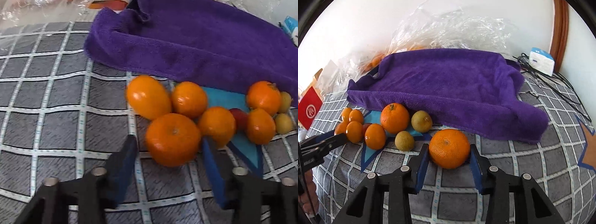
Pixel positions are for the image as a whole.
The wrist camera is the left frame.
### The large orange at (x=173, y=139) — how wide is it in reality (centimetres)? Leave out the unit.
3.8

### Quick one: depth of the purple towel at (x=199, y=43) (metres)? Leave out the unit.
0.228

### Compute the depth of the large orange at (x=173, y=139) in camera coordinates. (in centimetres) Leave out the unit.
10.5

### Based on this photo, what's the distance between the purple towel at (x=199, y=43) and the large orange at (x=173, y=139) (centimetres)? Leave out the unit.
16.5

